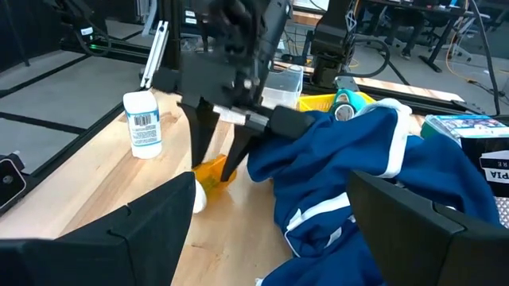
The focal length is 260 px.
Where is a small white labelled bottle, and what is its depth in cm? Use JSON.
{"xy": [140, 102], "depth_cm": 32.1}
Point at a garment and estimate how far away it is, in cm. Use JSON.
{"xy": [367, 144], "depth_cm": 20.8}
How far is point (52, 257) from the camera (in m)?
0.038
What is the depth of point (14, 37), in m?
2.167
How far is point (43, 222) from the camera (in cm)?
26.5
